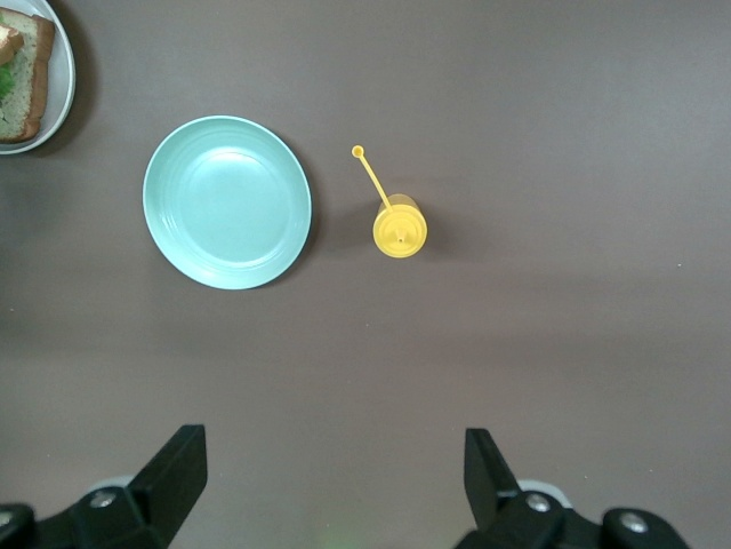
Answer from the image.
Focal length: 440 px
Seen from the hand camera, aiming at the mint plate at 229,201 calls for a shift up.
The gripper is lined up with the yellow bottle at 399,225 once it moves 1.6 inches to the right and 3.0 inches up.
Compared with the fingertips, the mint plate at 229,201 sits off to the side by 6.0 inches to the left.
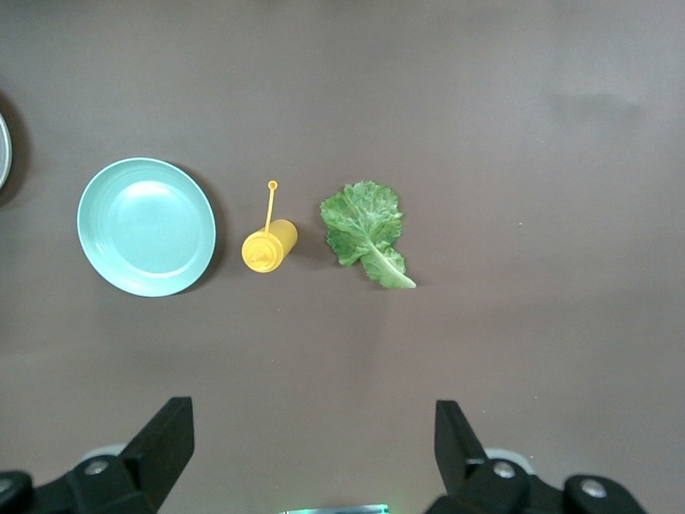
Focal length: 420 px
Seen from the hand camera, aiming at the lettuce at 366,229 calls for a shift up.
Compared with the fingertips, the lettuce at 366,229 sits off to the side by 1.8 inches to the right.
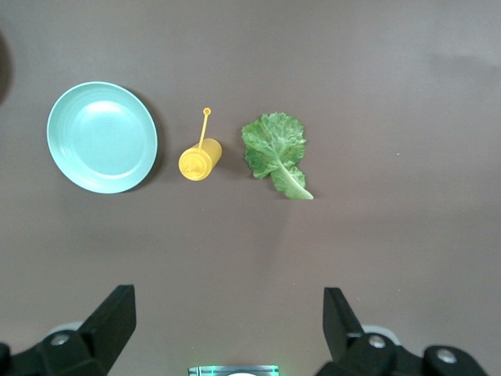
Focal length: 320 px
Seen from the hand camera, aiming at the yellow squeeze bottle at 200,160 calls for a shift up.
Compared with the fingertips, the green lettuce leaf at 273,147 sits off to the side by 2.0 inches to the right.
